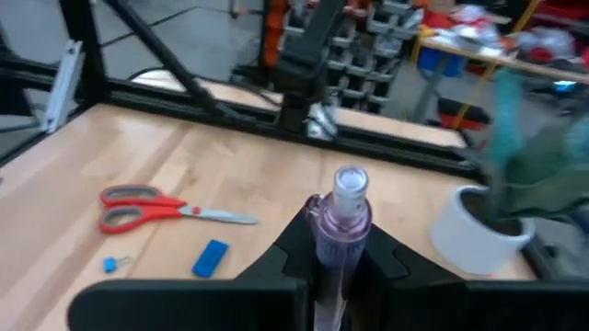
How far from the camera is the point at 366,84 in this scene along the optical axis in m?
2.063

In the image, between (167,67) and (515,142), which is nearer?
(515,142)

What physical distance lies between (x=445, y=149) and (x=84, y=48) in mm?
662

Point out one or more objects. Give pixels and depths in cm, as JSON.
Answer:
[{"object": "grey pen", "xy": [342, 216], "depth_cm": 6.7}]

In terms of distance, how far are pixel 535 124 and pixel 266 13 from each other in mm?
2781

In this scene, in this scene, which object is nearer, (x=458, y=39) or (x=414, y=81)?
(x=458, y=39)

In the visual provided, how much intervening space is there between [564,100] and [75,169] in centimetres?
475.9

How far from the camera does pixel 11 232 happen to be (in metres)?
0.312

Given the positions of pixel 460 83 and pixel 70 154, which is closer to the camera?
pixel 70 154

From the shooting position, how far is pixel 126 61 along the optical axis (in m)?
2.537

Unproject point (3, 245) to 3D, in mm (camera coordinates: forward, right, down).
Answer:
(300, -298, 80)

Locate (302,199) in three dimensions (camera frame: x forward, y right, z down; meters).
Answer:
(0.430, 0.010, 0.046)

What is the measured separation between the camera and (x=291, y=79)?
0.461 meters

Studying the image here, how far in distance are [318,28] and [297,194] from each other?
0.262 meters

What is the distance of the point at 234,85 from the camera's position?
67.7 centimetres

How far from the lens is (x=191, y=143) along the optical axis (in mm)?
485

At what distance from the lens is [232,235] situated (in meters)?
0.359

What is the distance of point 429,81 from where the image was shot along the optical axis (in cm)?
232.2
